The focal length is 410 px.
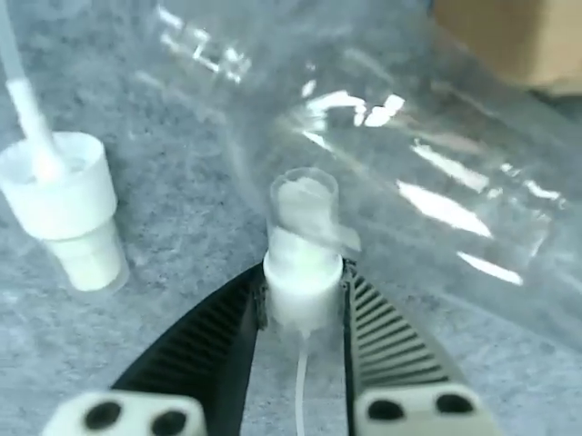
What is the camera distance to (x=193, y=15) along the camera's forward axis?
81mm

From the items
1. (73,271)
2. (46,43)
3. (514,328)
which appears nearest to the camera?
(46,43)

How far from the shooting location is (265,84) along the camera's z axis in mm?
88

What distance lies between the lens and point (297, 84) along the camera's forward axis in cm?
8.8

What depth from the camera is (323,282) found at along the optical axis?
0.373 ft

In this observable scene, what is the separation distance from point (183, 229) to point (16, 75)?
0.052 meters

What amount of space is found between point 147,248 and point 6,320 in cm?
6.9

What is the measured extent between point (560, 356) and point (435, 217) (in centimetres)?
8.0

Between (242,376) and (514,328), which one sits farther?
(514,328)

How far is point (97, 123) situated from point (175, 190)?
0.077 ft

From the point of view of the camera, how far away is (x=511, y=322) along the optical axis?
0.431 ft

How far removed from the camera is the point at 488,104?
0.291 ft

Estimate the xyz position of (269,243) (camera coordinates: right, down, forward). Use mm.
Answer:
(-6, 7, 113)

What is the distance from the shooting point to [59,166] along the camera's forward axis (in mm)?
87

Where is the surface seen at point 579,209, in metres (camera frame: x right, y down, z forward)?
(0.073, -0.002, 0.103)

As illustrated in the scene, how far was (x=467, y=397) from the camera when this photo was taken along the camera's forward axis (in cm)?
7.5

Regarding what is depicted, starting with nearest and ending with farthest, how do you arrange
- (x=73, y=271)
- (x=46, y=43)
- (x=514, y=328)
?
(x=46, y=43) → (x=73, y=271) → (x=514, y=328)

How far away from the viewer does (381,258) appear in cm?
11.7

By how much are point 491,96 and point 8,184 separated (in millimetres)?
104

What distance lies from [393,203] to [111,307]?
3.84 inches

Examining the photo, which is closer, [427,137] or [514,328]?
[427,137]

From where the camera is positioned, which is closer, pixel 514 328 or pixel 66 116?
pixel 66 116

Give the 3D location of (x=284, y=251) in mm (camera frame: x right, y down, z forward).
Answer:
(-2, 9, 109)
